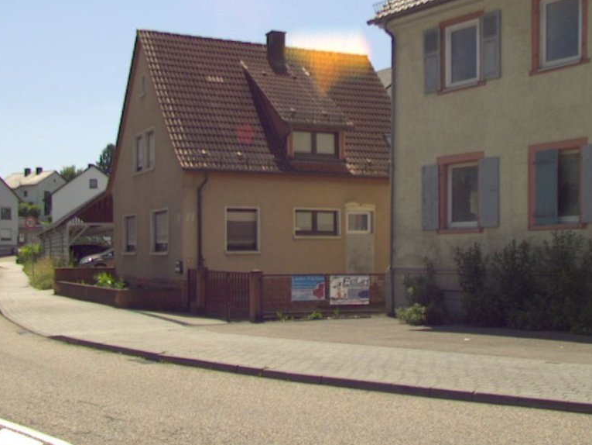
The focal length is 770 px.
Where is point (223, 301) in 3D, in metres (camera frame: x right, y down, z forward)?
(-2.27, 2.39, 23.70)

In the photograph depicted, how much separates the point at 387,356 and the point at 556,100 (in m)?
7.12

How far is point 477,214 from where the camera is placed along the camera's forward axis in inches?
689

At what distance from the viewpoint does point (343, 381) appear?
31.5 feet

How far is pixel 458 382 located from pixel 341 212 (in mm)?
16592

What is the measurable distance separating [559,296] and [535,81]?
4.39 m

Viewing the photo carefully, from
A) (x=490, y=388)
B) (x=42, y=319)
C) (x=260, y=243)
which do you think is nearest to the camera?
(x=490, y=388)

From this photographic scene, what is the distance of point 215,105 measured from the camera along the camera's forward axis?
25.8 m

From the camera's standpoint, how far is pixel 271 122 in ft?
85.5

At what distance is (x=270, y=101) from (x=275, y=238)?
4544 millimetres

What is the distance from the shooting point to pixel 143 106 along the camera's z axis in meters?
26.7

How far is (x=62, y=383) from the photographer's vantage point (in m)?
10.1

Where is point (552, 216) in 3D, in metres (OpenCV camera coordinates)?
(5.19, -0.10, 16.16)

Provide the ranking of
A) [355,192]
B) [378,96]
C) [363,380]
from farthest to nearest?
[378,96], [355,192], [363,380]

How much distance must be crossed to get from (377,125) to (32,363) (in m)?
18.6

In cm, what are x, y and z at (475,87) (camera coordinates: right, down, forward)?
(397, -291, 1768)

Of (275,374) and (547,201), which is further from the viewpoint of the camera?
(547,201)

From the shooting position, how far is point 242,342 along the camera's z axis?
14.7 metres

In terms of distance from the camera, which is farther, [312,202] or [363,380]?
[312,202]

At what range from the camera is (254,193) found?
24.3 metres

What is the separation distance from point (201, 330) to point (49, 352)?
4.43 meters

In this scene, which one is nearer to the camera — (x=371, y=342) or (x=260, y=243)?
(x=371, y=342)

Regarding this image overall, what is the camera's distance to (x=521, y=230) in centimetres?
1667
